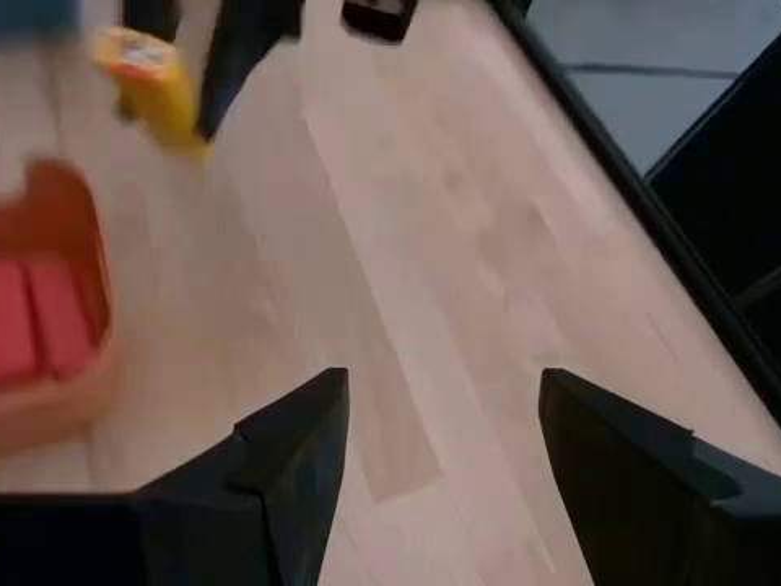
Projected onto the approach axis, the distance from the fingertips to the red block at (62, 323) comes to 17 cm.
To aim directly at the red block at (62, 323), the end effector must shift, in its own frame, down.
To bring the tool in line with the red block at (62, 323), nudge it left.
